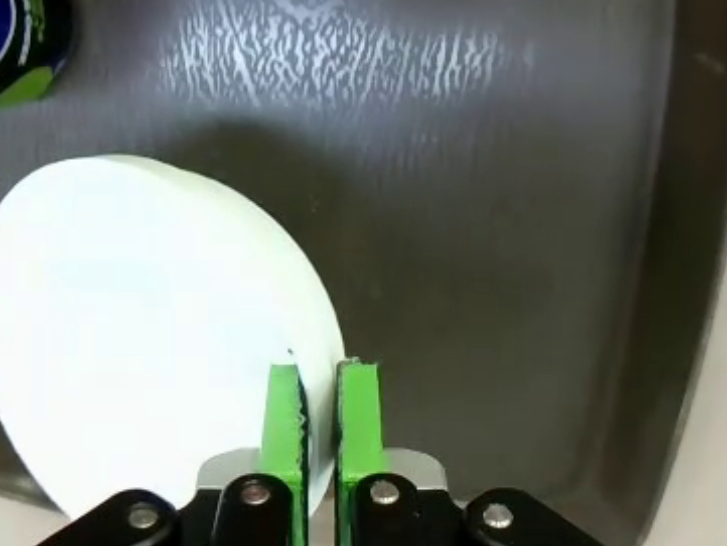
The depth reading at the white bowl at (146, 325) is 170 mm.
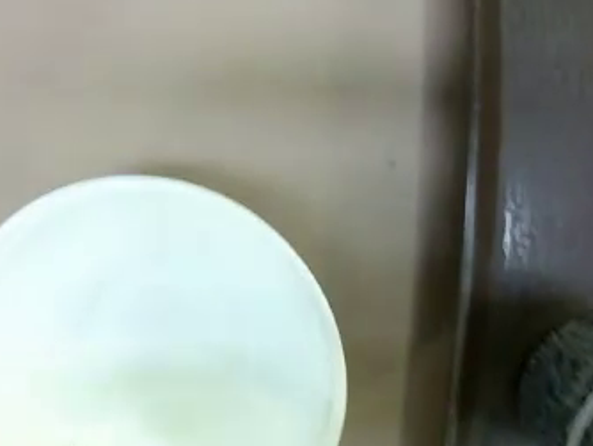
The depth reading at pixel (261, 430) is 166 mm.
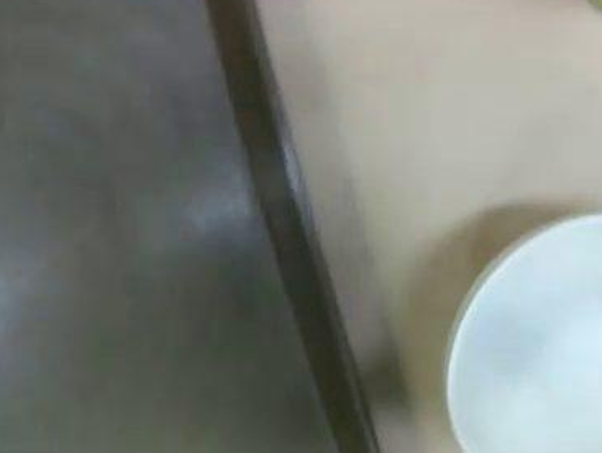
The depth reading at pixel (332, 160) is 229 mm.
